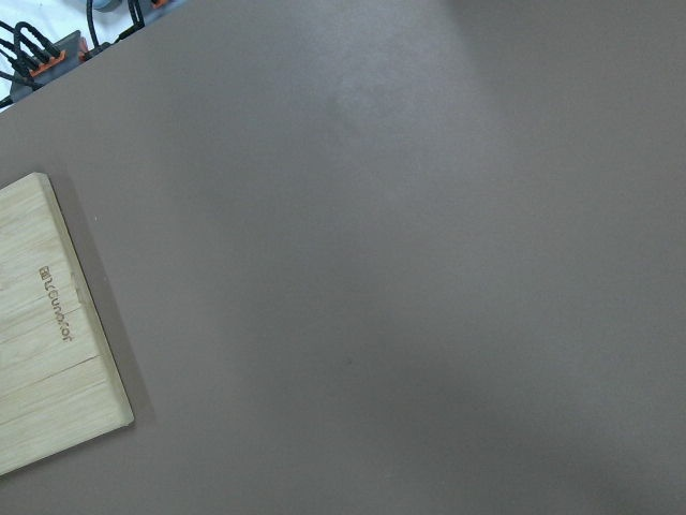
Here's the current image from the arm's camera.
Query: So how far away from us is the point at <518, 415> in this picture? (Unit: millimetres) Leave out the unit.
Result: 378
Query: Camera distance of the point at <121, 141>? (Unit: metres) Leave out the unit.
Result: 0.445
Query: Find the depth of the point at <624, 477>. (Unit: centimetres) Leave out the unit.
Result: 36.3
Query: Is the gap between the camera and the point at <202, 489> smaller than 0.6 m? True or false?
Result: true
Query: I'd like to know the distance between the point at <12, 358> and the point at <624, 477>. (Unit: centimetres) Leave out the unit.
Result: 51.3
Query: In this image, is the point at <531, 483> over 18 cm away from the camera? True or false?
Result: true
